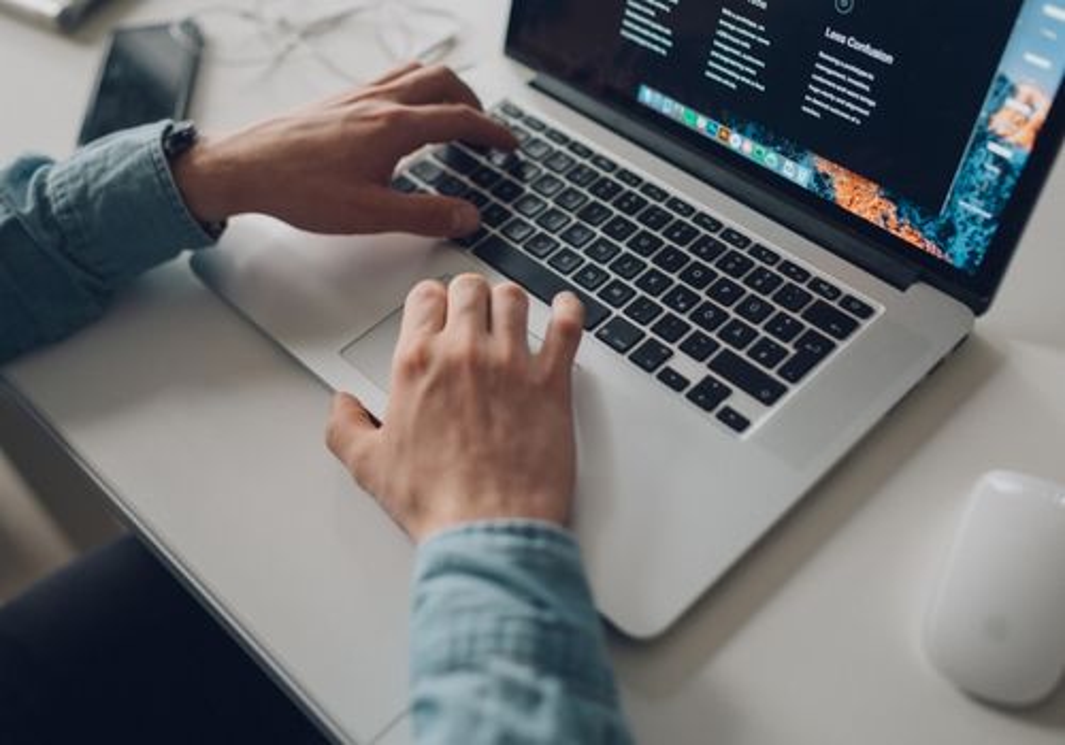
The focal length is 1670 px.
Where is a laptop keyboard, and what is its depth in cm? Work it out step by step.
Location: (646, 269)
Edges: (433, 150), (816, 367)
Span in the image = √((816 - 433)² + (367 - 150)²) = 440 px
Physical span ≈ 23.9 cm
Depth = focal length · physical span / span in the image = 1670 · 23.9 / 440 = 90.7 cm
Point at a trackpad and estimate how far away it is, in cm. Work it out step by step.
Location: (384, 350)
Edges: (341, 354), (535, 335)
Span in the image = √((535 - 341)² + (354 - 335)²) = 195 px
Physical span ≈ 10.4 cm
Depth = focal length · physical span / span in the image = 1670 · 10.4 / 195 = 89.1 cm
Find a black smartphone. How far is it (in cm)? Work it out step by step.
Location: (143, 77)
Edges: (79, 143), (197, 26)
Span in the image = √((197 - 79)² + (143 - 26)²) = 166 px
Physical span ≈ 10.5 cm
Depth = focal length · physical span / span in the image = 1670 · 10.5 / 166 = 105.6 cm
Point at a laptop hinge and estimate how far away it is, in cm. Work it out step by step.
Location: (738, 184)
Edges: (537, 77), (912, 282)
Span in the image = √((912 - 537)² + (282 - 77)²) = 427 px
Physical span ≈ 24.0 cm
Depth = focal length · physical span / span in the image = 1670 · 24.0 / 427 = 93.9 cm
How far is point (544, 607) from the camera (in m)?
0.741
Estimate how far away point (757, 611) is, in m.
0.793
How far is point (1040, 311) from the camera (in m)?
0.920
